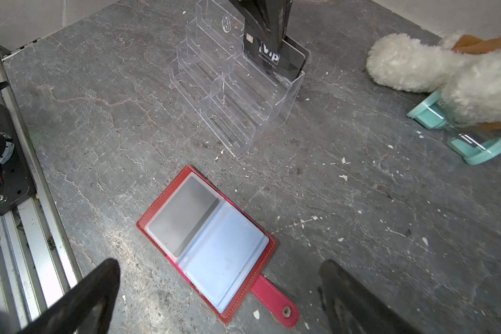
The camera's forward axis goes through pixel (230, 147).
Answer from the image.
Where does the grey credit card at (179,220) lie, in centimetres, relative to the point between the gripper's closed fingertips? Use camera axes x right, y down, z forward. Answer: (-5.4, 3.5, 17.6)
